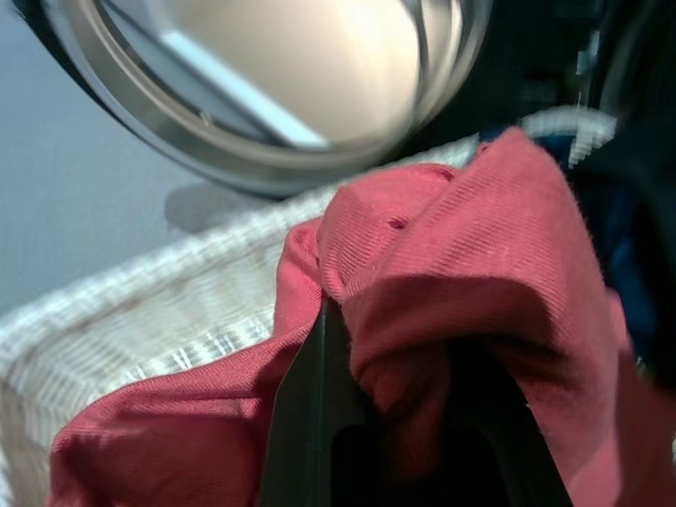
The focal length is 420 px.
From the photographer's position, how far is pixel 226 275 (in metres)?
0.232

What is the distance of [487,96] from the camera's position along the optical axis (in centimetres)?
31.3

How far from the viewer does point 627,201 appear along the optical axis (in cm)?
26.0

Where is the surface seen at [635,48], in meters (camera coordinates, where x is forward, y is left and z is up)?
(0.287, -0.210, 0.149)

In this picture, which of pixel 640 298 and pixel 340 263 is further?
pixel 640 298

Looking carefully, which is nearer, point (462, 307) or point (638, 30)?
point (462, 307)

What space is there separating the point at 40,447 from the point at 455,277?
0.687ft

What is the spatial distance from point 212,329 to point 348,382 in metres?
0.190

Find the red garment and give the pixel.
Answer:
(475, 264)

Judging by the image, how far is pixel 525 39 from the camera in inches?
10.79

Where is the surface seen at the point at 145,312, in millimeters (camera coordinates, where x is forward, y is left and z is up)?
(215, 99, -28)

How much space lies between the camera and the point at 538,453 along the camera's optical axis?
0.201ft

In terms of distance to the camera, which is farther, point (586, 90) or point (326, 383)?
point (586, 90)

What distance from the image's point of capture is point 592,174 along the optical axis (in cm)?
27.4

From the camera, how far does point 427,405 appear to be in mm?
72

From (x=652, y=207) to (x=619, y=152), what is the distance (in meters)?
0.049

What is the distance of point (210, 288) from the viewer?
23.2cm

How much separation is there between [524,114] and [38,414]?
1.209ft
